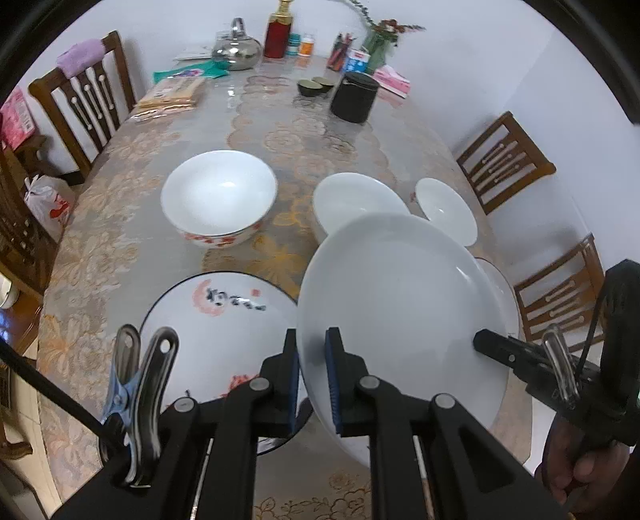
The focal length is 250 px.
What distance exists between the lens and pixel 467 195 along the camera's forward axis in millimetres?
467

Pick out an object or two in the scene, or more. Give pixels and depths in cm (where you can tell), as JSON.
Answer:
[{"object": "kettle", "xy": [236, 50]}, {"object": "dining table", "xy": [132, 256], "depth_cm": 24.5}, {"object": "dark canister", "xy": [355, 98], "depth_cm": 41.0}, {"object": "red bottle", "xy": [279, 34]}]

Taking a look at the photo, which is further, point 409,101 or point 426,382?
point 409,101

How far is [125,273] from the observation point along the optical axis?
9.24 inches

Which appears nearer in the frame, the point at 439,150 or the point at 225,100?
the point at 225,100

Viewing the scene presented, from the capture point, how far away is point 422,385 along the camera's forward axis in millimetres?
138

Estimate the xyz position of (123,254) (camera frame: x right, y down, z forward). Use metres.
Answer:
(-0.233, -0.023, 0.242)

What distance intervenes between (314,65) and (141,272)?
839mm

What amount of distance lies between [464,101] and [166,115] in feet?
4.31

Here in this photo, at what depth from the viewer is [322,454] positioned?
0.21m

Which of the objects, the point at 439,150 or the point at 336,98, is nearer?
the point at 336,98

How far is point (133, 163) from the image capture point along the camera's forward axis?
29.9 centimetres

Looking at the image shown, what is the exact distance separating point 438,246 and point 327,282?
100 millimetres

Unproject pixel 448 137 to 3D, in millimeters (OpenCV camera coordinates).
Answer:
(793, -773, 1075)

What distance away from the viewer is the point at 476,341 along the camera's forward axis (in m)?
0.15

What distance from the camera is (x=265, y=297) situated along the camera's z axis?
0.25 metres

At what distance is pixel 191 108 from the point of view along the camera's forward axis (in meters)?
0.38

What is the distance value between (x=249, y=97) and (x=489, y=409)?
63.9 cm
